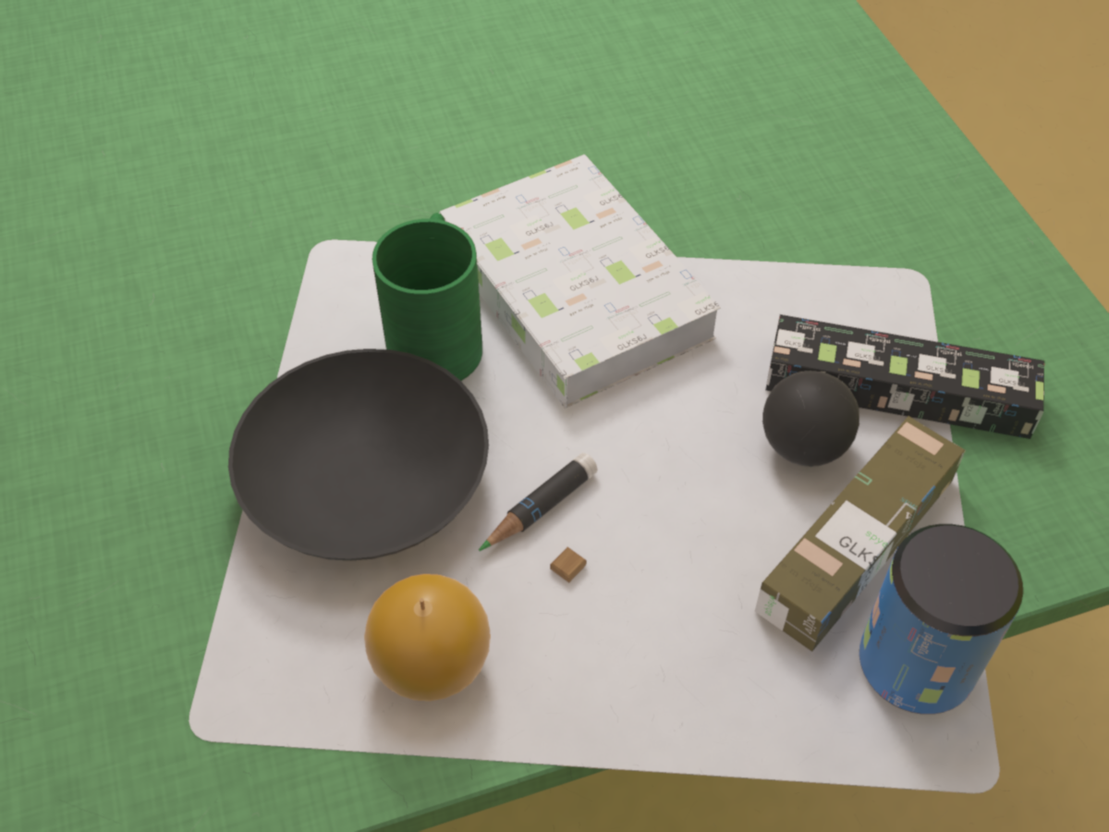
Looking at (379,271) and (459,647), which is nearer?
(459,647)

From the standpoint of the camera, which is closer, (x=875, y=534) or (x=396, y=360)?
(x=875, y=534)

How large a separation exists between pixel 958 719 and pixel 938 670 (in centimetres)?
6.8

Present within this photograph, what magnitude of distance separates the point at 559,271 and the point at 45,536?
0.413 metres

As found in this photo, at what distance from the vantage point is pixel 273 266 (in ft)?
3.410

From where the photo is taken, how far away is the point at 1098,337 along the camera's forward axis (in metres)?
0.993

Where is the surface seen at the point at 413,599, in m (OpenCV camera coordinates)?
(-0.084, 0.110, 0.772)

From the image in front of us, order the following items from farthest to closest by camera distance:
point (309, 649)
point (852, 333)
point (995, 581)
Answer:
point (852, 333)
point (309, 649)
point (995, 581)

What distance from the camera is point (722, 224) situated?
1069mm

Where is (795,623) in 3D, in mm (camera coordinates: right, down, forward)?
(153, 132, 820)

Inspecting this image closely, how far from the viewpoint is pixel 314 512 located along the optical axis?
889 millimetres

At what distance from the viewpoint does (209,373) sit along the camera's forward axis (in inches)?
38.24

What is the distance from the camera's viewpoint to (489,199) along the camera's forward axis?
3.393 feet

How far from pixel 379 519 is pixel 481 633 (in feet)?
0.474

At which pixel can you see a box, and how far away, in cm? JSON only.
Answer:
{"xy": [858, 533], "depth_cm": 83.8}

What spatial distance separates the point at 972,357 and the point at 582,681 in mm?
373

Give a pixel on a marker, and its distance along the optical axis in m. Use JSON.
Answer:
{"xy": [543, 498], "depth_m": 0.881}

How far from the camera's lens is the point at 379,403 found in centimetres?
93.8

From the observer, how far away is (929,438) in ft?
2.904
